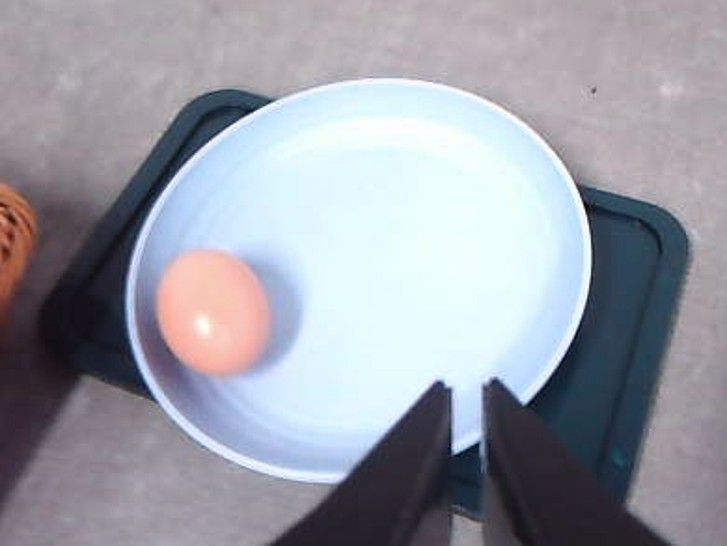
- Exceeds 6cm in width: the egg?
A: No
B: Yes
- A
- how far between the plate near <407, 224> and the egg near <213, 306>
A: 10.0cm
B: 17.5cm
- A
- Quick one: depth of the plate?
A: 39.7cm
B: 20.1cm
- A
